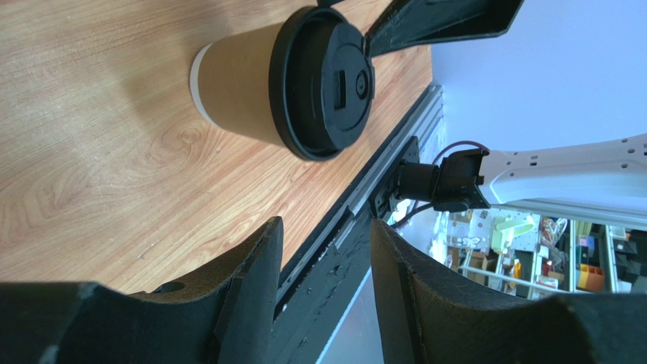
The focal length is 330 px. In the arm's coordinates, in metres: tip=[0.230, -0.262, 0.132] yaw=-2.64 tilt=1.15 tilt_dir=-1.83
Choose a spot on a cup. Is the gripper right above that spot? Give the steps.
Cup: at (243, 84)
Going straight down, the gripper lands at: (168, 196)
Error right in the image ≈ 0.013 m
Error up in the image ≈ 0.069 m
Image right, in the arm's axes = (cos(yaw), sin(yaw)) = (cos(-2.64), sin(-2.64)) = (-0.877, -0.481)
Image up, in the arm's axes = (-sin(yaw), cos(yaw)) = (0.481, -0.877)
Move = error right · image right + error up · image up = 0.013 · (-0.877, -0.481) + 0.069 · (0.481, -0.877) = (0.022, -0.067) m
New position = tip + move = (0.230, -0.262) + (0.022, -0.067) = (0.252, -0.329) m
Length of the move = √(0.022² + (-0.067)²) = 0.071 m
Lined up (within 0.02 m)? 0.071 ≥ 0.02, so no
